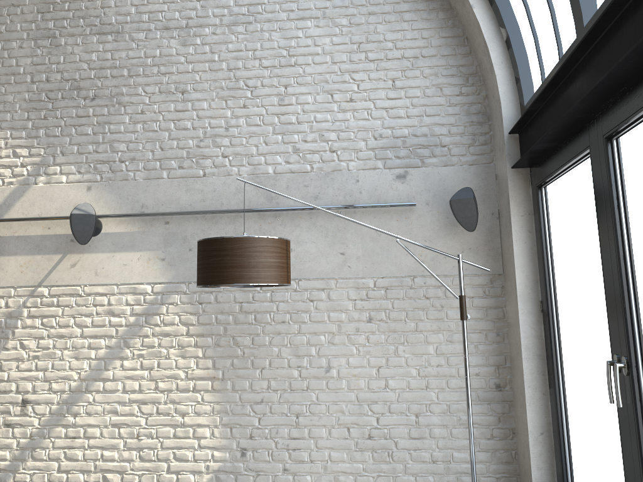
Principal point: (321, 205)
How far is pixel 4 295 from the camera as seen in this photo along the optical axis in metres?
4.21

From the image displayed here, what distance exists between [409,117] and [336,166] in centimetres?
66

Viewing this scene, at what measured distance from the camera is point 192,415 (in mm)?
3926

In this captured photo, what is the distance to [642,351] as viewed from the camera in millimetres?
2250

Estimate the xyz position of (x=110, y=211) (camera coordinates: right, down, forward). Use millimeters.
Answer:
(-1612, 53, 4239)

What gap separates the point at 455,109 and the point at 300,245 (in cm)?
152

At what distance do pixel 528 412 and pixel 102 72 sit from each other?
394 centimetres

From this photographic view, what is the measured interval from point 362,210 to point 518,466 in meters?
1.99

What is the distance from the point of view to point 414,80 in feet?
13.7

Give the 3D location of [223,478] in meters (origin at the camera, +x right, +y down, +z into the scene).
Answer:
(-0.67, 1.89, 3.83)

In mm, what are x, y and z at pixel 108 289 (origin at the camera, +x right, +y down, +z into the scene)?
(-1584, 627, 4140)

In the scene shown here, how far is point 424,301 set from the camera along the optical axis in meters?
3.89

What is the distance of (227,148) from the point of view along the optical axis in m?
4.23

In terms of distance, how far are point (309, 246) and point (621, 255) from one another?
2180mm

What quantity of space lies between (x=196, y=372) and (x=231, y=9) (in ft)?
9.17

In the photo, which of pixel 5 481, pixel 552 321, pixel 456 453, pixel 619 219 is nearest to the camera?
pixel 619 219

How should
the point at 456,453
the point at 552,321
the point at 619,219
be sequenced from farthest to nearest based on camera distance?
1. the point at 456,453
2. the point at 552,321
3. the point at 619,219

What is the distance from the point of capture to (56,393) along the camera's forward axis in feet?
13.3

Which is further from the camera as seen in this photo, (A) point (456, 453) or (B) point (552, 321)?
(A) point (456, 453)

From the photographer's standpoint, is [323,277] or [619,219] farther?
[323,277]

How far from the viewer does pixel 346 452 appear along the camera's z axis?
378 cm

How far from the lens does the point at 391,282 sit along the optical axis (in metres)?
3.93

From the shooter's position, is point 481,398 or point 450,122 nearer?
point 481,398
